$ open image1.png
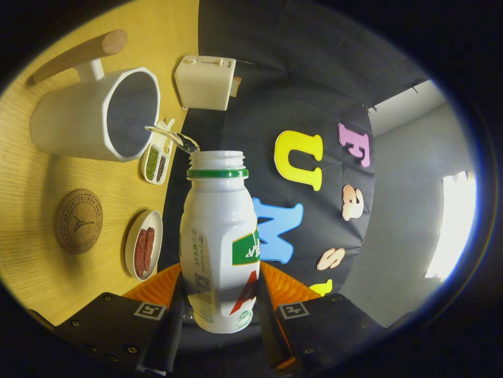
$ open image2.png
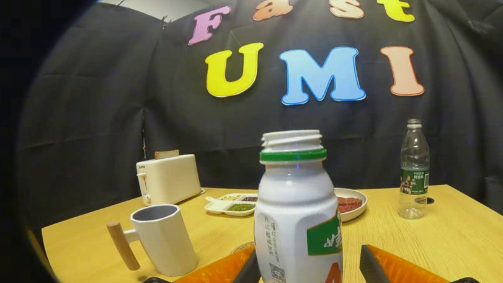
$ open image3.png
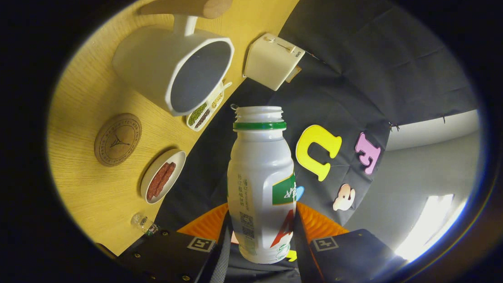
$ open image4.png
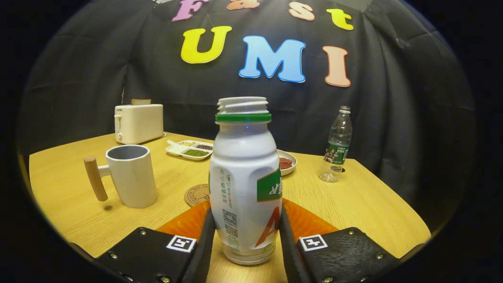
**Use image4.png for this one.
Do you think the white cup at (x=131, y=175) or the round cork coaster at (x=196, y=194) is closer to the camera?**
The white cup.

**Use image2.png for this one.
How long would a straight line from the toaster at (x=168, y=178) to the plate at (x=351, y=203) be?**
Approx. 58.9 cm.

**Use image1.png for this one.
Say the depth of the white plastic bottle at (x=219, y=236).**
Approx. 8.8 cm.

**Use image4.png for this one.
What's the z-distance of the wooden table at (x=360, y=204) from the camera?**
Approx. 25.2 cm.

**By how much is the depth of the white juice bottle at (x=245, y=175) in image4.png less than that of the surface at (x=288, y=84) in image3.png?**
78.2 cm.

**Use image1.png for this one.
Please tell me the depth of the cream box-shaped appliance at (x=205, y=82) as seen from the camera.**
Approx. 39.7 cm.

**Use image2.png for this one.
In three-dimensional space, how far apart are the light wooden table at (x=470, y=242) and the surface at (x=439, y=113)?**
Approx. 66.8 cm.

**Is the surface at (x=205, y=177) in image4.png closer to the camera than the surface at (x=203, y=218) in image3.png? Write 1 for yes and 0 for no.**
0

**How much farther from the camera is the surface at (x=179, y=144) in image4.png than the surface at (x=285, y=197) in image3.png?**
47.8 cm.

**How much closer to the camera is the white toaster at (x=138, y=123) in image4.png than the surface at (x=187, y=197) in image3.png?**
15.3 cm.

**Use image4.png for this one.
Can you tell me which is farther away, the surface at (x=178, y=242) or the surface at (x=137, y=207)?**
The surface at (x=137, y=207).

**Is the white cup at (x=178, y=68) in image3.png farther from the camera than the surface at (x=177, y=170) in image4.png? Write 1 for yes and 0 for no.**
0

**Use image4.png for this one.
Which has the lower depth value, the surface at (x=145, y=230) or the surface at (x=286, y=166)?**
The surface at (x=145, y=230).

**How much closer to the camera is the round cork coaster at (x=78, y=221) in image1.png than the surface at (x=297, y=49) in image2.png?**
70.3 cm.

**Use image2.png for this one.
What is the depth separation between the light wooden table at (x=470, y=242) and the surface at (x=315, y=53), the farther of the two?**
Approx. 66.8 cm.

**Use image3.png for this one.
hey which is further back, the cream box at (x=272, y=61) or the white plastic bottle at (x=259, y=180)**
The cream box.

